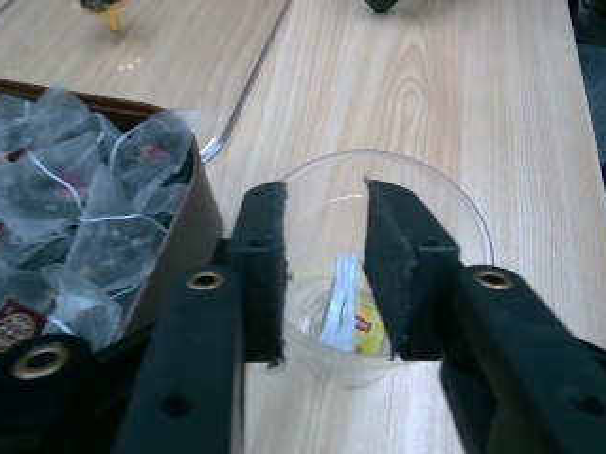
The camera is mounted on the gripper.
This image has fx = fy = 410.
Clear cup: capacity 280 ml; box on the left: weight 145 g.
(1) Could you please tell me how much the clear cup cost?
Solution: I'm afraid the photo doesn't show what the cup cost.
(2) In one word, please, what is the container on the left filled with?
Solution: Teabags
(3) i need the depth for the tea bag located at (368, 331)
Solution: Approx. 19.6 cm.
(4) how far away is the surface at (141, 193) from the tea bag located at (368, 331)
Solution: Approx. 12.0 cm.
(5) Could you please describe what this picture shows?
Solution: Two black gripper fingers are held over a clear cup with a small yellow tag and a white string-like item inside, beside a box of mesh tea bags on a light wood-grain surface.
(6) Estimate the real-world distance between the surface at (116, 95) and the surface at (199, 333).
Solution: Approx. 28.3 cm.
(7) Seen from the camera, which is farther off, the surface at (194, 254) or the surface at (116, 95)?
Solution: The surface at (116, 95).
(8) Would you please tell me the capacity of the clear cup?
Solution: 280 ml
